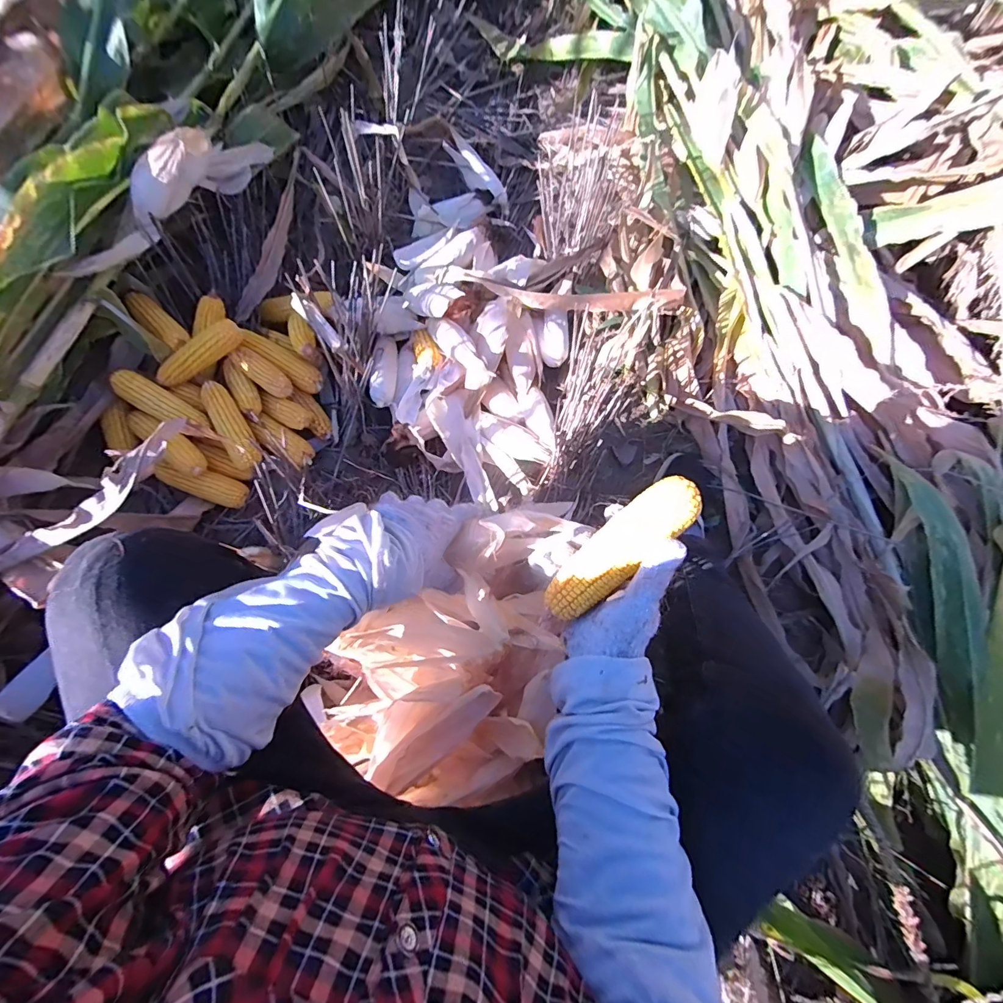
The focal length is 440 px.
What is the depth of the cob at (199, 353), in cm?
78.0
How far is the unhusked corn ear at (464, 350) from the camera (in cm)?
87.6
